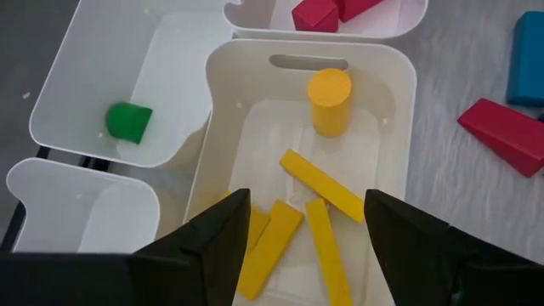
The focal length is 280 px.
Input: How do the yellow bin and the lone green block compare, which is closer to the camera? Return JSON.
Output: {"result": "yellow bin"}
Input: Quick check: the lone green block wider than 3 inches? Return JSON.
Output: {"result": false}
